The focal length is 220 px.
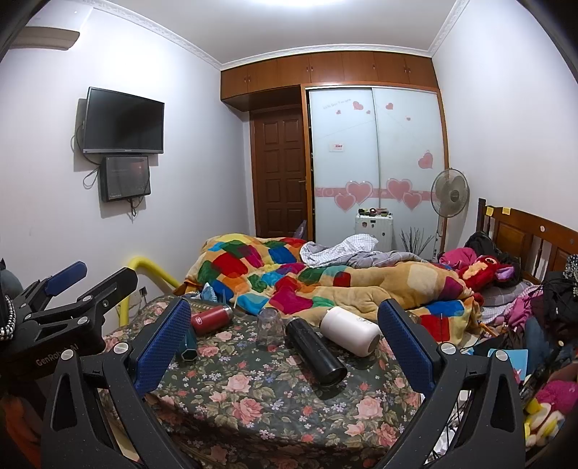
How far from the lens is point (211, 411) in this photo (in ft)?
1.072

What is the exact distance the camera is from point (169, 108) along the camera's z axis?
1.548 metres

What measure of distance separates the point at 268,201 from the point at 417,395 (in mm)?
3016

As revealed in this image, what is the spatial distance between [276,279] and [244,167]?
2.427 meters

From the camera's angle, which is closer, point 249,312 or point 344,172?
point 249,312

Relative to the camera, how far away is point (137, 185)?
4.194 ft

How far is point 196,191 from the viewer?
209.5 cm

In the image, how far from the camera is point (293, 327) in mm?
508

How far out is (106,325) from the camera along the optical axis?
1.057m

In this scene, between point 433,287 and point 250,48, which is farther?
point 250,48

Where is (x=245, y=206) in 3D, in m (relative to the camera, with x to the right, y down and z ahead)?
(-0.525, -0.468, 3.205)

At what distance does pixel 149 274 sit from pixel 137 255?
7.27 inches

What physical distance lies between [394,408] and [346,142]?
2.300 metres

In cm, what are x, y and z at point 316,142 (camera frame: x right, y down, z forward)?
(36.9, -102.4, 221.1)

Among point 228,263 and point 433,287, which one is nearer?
point 433,287

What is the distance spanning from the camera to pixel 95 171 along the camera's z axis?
986 millimetres

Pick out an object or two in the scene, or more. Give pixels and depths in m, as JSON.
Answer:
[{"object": "white flask", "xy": [349, 331], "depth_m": 0.452}, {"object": "red flask", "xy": [211, 318], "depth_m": 0.577}, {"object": "black flask", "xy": [315, 352], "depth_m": 0.419}, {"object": "dark green cup", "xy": [188, 349], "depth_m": 0.451}]

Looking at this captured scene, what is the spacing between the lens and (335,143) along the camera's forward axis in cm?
215.6
